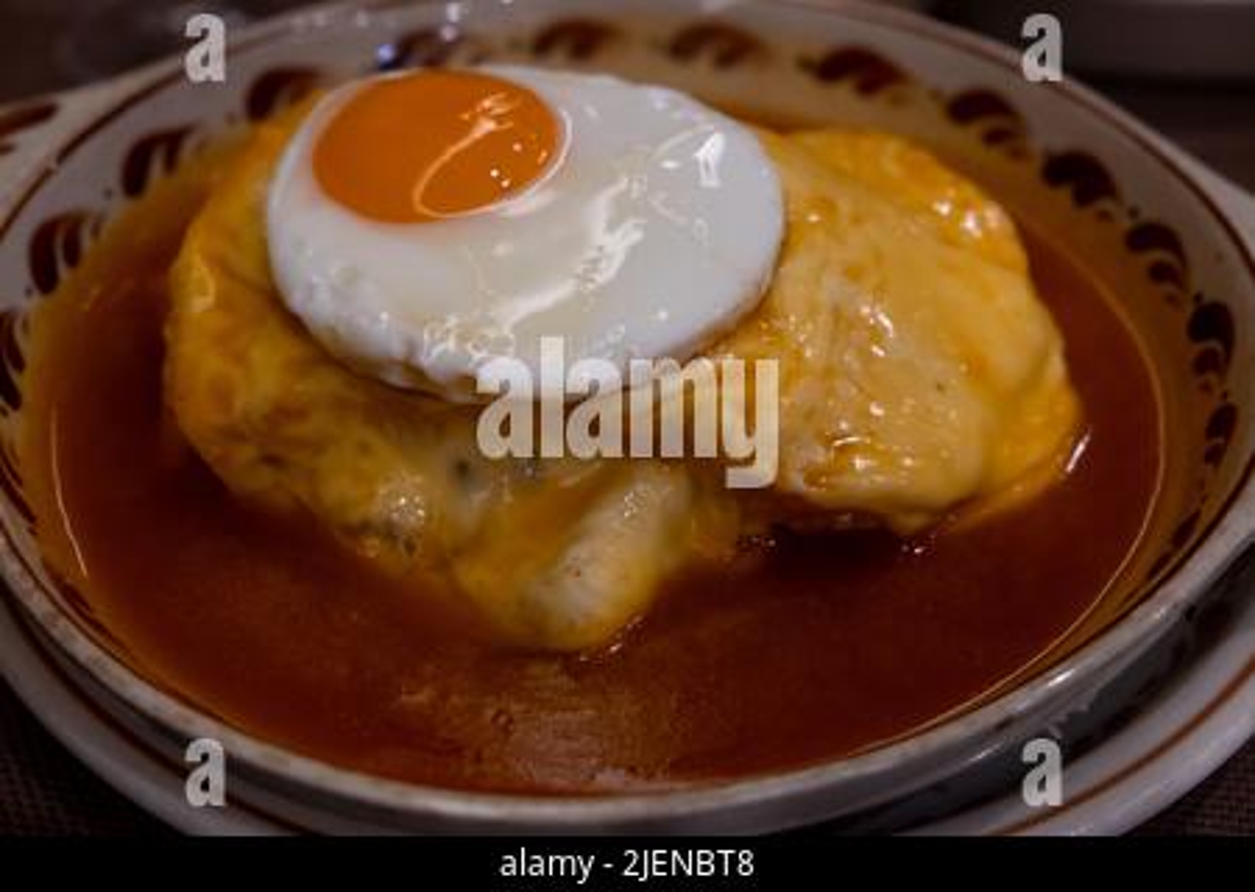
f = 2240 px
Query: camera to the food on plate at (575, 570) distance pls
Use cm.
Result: 36.2
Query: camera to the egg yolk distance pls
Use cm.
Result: 37.4
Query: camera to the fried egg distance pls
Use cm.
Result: 36.7
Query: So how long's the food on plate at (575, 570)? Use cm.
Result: 18.9
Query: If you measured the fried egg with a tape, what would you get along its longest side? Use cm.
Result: 8.5
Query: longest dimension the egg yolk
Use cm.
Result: 4.2
